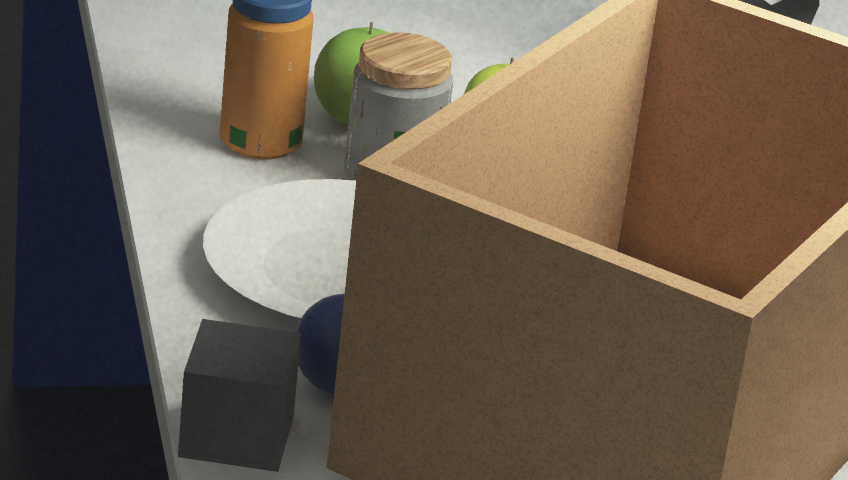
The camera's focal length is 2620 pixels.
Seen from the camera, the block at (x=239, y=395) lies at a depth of 1.62 m.
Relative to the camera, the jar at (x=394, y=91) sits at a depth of 1.93 m.
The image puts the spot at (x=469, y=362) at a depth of 1.56 m.
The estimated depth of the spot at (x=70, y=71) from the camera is 2.82 m.
